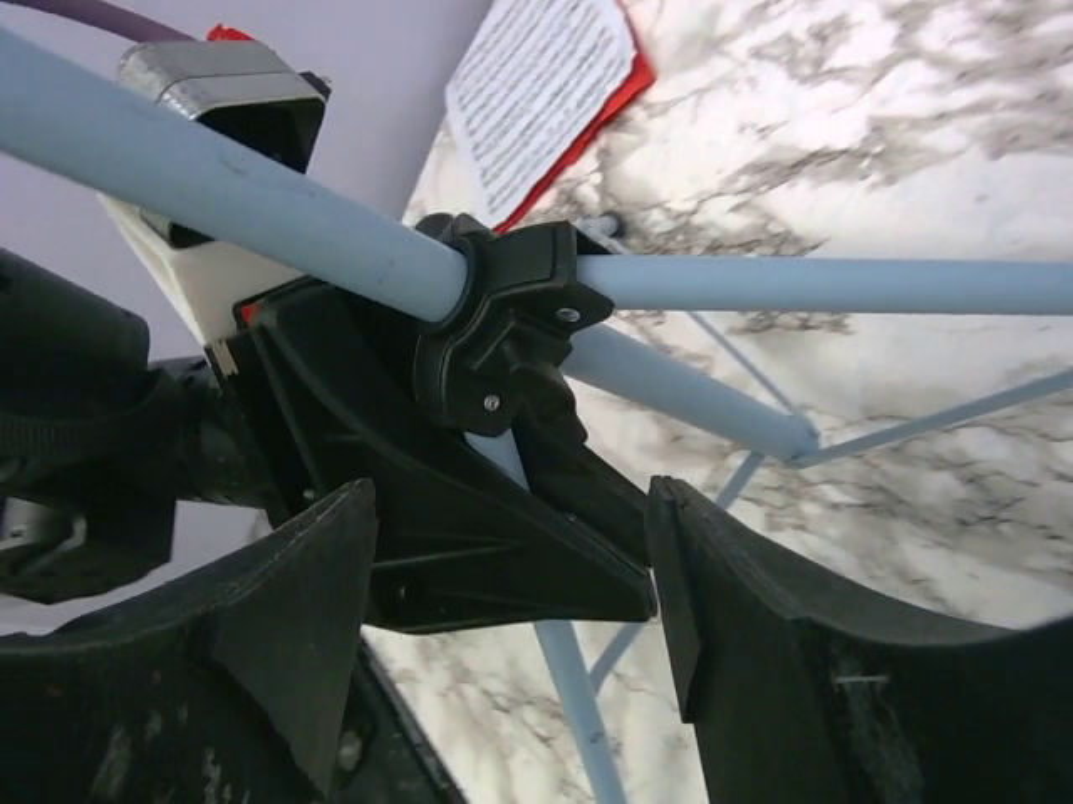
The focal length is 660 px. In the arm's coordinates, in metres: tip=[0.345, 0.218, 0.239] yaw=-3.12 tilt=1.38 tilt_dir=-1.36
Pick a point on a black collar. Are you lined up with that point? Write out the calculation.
Black collar: at (503, 327)
Where the gripper would land if lowered vertically: (886, 592)
Gap right in the picture ≈ 0.005 m, ignoring height (the point only appears left of the landing spot because of the viewpoint)
Gap up in the picture ≈ 0.037 m
Picture right, in the arm's axes = (cos(yaw), sin(yaw)) = (cos(-3.12), sin(-3.12)) = (-1.000, -0.022)
Picture up, in the arm's axes = (-sin(yaw), cos(yaw)) = (0.022, -1.000)
Move = gap right · picture right + gap up · picture up = 0.005 · (-1.000, -0.022) + 0.037 · (0.022, -1.000) = (-0.004, -0.037) m
Goal = tip + move = (0.345, 0.218) + (-0.004, -0.037) = (0.341, 0.181) m
Length of the move = √((-0.004)² + (-0.037)²) = 0.037 m
Lined up (within 0.02 m)? 0.037 ≥ 0.02, so no
